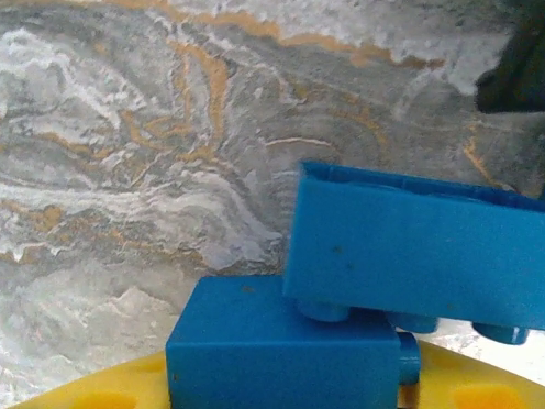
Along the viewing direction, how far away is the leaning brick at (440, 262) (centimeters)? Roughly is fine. 7 cm
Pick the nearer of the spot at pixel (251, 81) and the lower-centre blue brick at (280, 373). the lower-centre blue brick at (280, 373)
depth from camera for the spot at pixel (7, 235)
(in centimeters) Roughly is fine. 10 cm
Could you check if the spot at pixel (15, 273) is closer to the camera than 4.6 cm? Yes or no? no
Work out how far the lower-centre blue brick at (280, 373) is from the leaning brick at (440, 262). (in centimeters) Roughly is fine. 3 cm
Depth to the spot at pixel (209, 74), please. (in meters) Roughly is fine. 0.09 m
